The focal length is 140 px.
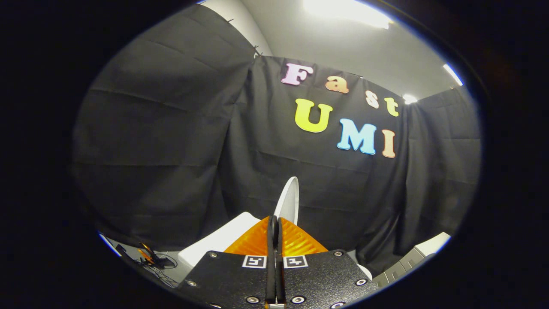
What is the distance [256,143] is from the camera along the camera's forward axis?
1007 mm

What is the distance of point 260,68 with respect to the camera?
41.33 inches

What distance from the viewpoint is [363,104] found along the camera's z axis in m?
1.076

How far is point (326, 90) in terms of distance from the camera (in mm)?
1103

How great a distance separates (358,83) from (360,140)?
767 mm

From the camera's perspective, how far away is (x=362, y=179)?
1.003 metres

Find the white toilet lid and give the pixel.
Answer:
(289, 198)

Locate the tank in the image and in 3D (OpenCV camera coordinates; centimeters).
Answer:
(216,242), at (-14.6, 22.3, 25.3)

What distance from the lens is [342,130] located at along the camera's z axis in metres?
1.057

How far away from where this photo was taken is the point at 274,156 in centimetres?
103.0

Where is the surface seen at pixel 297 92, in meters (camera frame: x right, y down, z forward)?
(0.159, -0.687, 1.096)

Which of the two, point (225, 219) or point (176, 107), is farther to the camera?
point (225, 219)

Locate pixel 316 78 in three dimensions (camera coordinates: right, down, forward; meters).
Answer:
(0.362, -0.904, 1.112)

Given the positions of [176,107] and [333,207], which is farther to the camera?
[333,207]

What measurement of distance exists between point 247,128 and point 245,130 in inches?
0.77

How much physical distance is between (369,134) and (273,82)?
995 millimetres

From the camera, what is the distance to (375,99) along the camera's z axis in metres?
1.081

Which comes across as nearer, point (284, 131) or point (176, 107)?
point (176, 107)

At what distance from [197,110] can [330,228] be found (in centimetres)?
135.6
